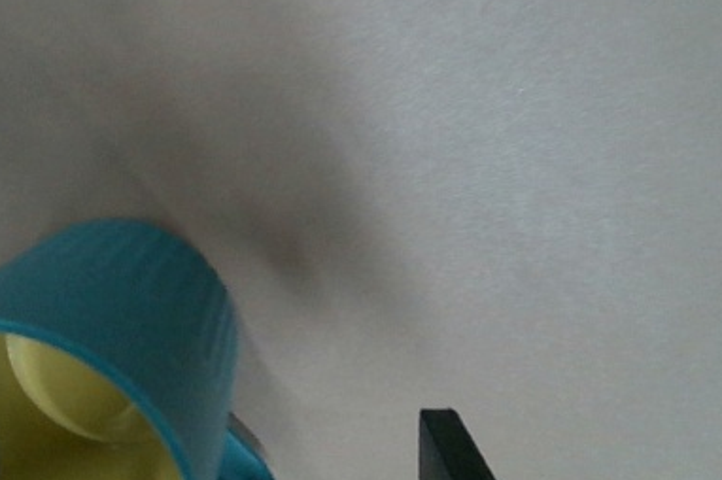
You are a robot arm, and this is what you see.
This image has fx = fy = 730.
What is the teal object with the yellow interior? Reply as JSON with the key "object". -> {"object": "cup"}
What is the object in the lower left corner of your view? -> It looks like a cup lying with its open end facing the camera.
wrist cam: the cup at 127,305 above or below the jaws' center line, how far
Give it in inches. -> 1.1 inches up
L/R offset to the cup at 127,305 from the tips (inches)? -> 0.7 inches left
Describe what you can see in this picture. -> A teal cup with a yellow inside is at the lower left on a plain pale grey surface, with a small dark pointed shape at the bottom edge that is probably part of the gripper.
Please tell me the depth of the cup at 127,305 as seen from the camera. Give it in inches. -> 6.4 inches
